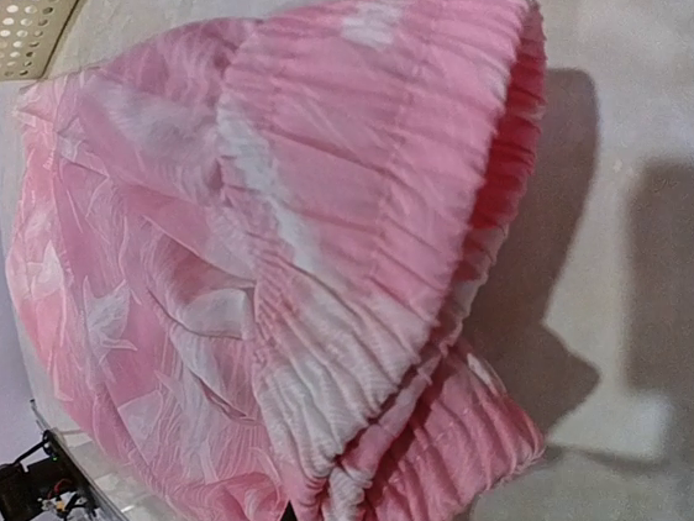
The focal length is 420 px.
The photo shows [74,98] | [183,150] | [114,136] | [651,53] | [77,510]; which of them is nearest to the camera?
[651,53]

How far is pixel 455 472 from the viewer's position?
0.244ft

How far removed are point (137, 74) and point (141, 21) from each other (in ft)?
0.155

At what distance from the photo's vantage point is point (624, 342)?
8.6 cm

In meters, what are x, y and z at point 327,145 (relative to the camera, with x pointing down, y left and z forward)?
(-0.026, 0.004, 0.093)

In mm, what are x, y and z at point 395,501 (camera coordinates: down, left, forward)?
(47, -10, 73)

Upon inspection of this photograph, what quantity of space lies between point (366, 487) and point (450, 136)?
0.225 ft

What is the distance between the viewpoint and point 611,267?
0.086m

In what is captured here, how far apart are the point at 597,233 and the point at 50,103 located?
0.338 metres

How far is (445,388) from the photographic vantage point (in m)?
0.082

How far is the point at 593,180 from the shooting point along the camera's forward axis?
0.086 metres

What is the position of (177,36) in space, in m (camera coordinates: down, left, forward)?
(-0.098, 0.073, 0.156)

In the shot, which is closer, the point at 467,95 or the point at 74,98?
the point at 467,95

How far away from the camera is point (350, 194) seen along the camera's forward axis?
8.7cm

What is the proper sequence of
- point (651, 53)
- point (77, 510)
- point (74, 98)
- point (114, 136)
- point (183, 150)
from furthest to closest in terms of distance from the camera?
point (77, 510)
point (74, 98)
point (114, 136)
point (183, 150)
point (651, 53)

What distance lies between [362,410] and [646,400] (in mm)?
74

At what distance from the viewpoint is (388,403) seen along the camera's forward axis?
7.6cm

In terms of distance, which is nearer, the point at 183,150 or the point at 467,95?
the point at 467,95

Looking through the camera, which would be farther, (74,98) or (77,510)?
(77,510)

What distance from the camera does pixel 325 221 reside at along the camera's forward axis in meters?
0.088

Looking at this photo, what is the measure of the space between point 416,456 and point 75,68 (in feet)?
1.097

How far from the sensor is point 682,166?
0.238ft
